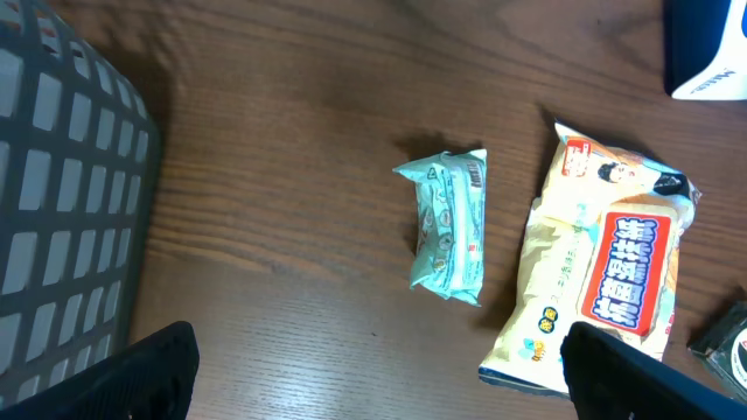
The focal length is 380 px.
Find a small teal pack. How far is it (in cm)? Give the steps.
Position in the image: (447, 175)
Endpoints: (440, 154), (440, 294)
Apparent size = 294 - 154 = 140 px
True size: about 10.6 cm
Distance = focal length * true size / apparent size = 380 * 10.6 / 140 = 28.8 cm
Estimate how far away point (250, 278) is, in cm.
31.0
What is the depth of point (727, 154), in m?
0.340
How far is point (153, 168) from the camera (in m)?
0.300
